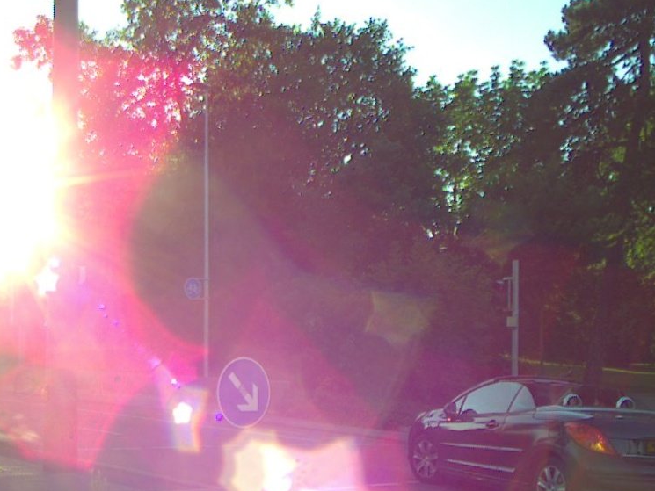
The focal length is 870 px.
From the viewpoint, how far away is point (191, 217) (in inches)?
1087

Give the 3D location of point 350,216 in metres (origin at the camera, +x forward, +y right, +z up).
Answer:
(27.03, 0.57, 0.81)

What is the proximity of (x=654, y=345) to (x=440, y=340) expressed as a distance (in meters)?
54.5

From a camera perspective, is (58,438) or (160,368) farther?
(160,368)

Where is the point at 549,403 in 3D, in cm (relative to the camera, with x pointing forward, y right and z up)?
(976, 226, -162)

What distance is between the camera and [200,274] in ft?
82.7

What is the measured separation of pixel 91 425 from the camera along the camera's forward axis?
55.3 ft

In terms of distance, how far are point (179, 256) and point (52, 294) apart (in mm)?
17042

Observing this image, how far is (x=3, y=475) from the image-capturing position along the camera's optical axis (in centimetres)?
907

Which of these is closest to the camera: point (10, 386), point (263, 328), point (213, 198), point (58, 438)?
point (58, 438)

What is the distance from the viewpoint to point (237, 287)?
88.9 feet

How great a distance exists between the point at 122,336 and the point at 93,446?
1598 cm

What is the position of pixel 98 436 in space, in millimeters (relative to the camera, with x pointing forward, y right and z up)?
(14425, -3919, -3178)

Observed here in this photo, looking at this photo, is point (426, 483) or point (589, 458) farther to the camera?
point (426, 483)

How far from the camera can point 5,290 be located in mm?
35261

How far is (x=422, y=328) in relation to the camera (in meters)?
21.9

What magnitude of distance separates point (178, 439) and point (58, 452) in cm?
472

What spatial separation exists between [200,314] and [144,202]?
12.9ft

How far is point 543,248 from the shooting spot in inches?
1542

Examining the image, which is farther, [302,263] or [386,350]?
[302,263]

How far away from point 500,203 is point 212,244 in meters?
17.1

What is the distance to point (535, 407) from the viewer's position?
9.39 metres

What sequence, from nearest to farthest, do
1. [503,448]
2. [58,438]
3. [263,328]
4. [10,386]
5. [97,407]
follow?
[503,448]
[58,438]
[97,407]
[263,328]
[10,386]
